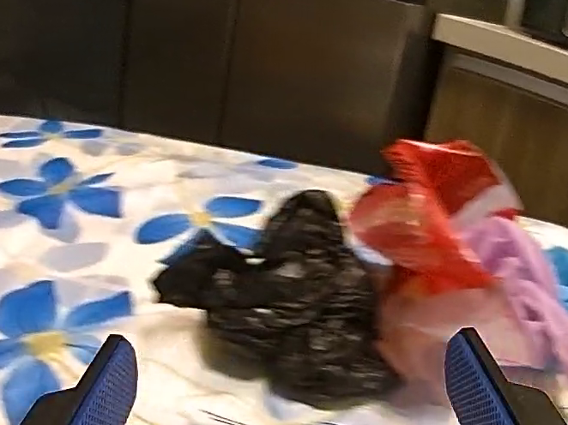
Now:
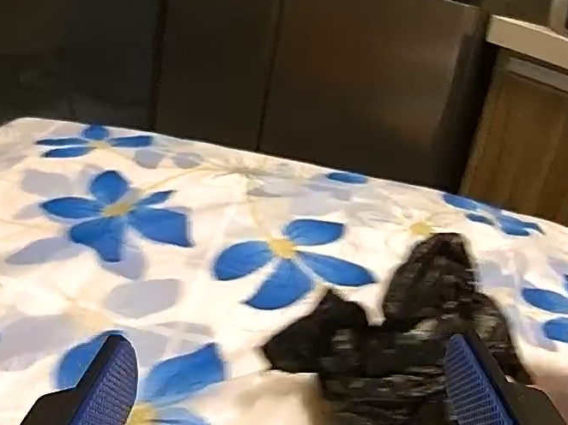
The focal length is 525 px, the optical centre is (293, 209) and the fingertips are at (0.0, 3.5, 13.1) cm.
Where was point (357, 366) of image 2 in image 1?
[232, 300]
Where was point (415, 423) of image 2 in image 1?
[283, 352]
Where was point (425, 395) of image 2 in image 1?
[289, 326]
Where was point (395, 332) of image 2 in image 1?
[264, 271]
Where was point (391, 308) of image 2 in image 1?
[258, 250]
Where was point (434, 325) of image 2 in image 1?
[299, 267]
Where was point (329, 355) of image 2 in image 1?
[208, 289]
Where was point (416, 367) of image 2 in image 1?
[281, 301]
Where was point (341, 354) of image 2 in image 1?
[218, 289]
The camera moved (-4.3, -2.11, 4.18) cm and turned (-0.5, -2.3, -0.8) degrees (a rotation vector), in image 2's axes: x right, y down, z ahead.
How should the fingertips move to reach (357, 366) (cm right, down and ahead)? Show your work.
In image 1: (232, 300)
Lens distortion: small
With the camera's turn undone = (232, 300) rotated by (0.5, 2.3, 0.8) degrees = (252, 294)
Disparity in x = 252 - 357 = -105 px
Pixels from centre = 252 - 293 = -41 px
Depth = (focal length * move right - pixels from centre * move ahead) / disparity = (525 * (-4.3) - (-41) * 4.18) / (-105) = (-2257.5 - (-171.38)) / (-105) = -2086.12 / (-105) = 19.9 cm
Right of the camera ~ 2.5 cm
Down from the camera ~ 6.2 cm
From the fingertips = (right, down, depth) - fingertips = (2.5, 6.2, 19.9) - (0.0, 3.5, 13.1) = (2.5, 2.7, 6.8) cm
If I closed now, would that point be between the fingertips? no
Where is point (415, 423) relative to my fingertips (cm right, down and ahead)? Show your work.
In image 1: (283, 352)
Lens distortion: too large to triangulate
Depth by eye ~ 18.5 cm
Right of the camera ~ 4.7 cm
Down from the camera ~ 8.2 cm
From the fingertips = (right, down, depth) - fingertips = (4.7, 8.2, 18.5) - (0.0, 3.5, 13.1) = (4.7, 4.7, 5.4) cm
If I closed now, would that point be between the fingertips? no
